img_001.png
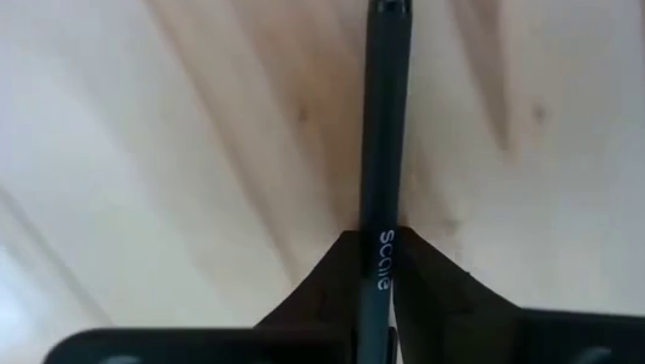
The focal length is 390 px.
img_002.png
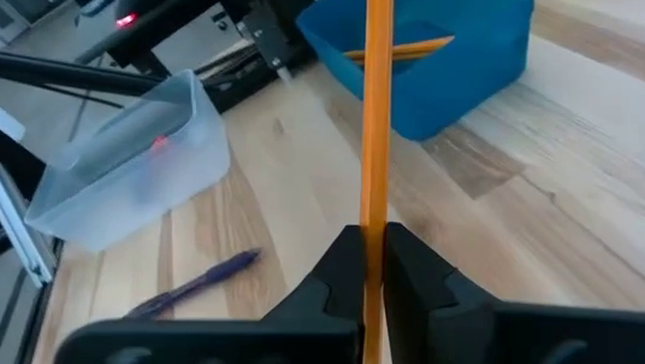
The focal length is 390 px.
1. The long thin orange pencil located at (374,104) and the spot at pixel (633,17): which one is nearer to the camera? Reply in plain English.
Going with the long thin orange pencil located at (374,104).
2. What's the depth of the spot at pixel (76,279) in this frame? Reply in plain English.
Depth: 37.8 cm.
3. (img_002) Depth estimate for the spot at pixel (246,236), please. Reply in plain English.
It's about 31.2 cm away.
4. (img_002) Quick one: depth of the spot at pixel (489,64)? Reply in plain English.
Its depth is about 26.6 cm.
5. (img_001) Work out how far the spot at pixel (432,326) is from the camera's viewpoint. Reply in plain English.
About 6.2 cm.
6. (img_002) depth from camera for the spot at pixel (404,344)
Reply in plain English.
It's 8.1 cm away.
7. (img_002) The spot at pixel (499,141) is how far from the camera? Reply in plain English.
That's 26.1 cm.
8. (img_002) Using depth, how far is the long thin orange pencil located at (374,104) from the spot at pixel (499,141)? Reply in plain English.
18.6 cm or so.
